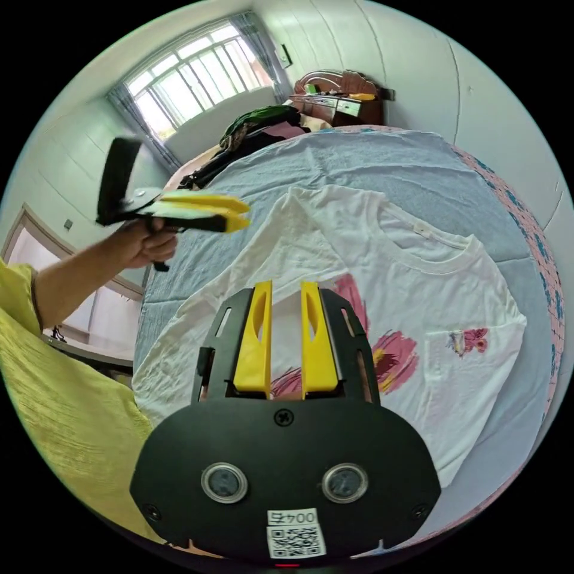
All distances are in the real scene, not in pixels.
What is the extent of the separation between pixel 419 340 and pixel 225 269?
343 millimetres

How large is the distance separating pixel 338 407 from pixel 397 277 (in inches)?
9.17

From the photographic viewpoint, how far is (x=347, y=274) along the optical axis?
24.3cm

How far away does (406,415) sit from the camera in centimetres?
14.5

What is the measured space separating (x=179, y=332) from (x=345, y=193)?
1.465ft

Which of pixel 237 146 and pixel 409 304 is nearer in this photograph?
pixel 409 304

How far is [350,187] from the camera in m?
0.323

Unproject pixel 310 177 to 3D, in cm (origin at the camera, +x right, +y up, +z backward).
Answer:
(5.5, 29.6, -37.3)

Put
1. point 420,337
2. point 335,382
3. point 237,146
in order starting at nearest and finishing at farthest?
point 335,382 → point 420,337 → point 237,146

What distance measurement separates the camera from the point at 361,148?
0.384m

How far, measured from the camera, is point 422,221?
0.240m

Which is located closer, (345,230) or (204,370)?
(204,370)

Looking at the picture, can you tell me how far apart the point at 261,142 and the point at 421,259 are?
1.598 m

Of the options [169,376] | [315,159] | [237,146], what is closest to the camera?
[169,376]

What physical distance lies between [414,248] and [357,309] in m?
0.148

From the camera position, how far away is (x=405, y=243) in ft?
0.769

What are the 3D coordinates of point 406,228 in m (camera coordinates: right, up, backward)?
(0.212, 0.114, -0.243)

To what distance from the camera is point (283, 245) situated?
29.6 centimetres

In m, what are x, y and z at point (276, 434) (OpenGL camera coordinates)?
(-0.004, -0.044, -0.040)

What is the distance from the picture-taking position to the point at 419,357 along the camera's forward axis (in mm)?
169

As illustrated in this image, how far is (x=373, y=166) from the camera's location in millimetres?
332

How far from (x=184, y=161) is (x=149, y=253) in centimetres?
411.2

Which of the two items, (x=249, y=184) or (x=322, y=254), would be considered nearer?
(x=322, y=254)
